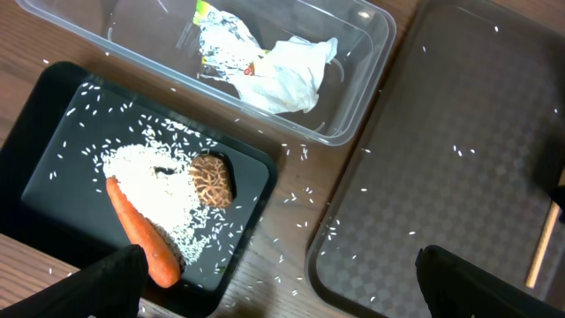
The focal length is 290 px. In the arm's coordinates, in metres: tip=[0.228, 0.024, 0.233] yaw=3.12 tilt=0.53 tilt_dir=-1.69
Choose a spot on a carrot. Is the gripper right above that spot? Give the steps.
Carrot: at (144, 237)
Spot straight below the gripper: (272, 202)
Offset right in the image ≈ -0.140 m
Offset up in the image ≈ -0.037 m
Image right, in the arm's axes = (cos(yaw), sin(yaw)) = (cos(3.12), sin(3.12)) = (-1.000, 0.022)
Image up, in the arm's axes = (-sin(yaw), cos(yaw)) = (-0.022, -1.000)
Move = offset right × image right + offset up × image up = -0.140 × (-1.000, 0.022) + (-0.037) × (-0.022, -1.000) = (0.141, 0.034) m
Goal = tip + move = (0.228, 0.024) + (0.141, 0.034) = (0.369, 0.058) m
Length of the move = √(0.141² + 0.034²) = 0.145 m
Lined up (within 0.02 m)? 0.145 ≥ 0.02, so no
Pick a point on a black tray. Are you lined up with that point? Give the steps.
Black tray: at (57, 215)
Spot straight below the gripper: (272, 202)
Offset right in the image ≈ -0.250 m
Offset up in the image ≈ -0.017 m
Image right, in the arm's axes = (cos(yaw), sin(yaw)) = (cos(3.12), sin(3.12)) = (-1.000, 0.022)
Image up, in the arm's axes = (-sin(yaw), cos(yaw)) = (-0.022, -1.000)
Move = offset right × image right + offset up × image up = -0.250 × (-1.000, 0.022) + (-0.017) × (-0.022, -1.000) = (0.250, 0.012) m
Goal = tip + move = (0.228, 0.024) + (0.250, 0.012) = (0.478, 0.036) m
Length of the move = √(0.250² + 0.012²) = 0.250 m
Lined up (within 0.02 m)? 0.250 ≥ 0.02, so no
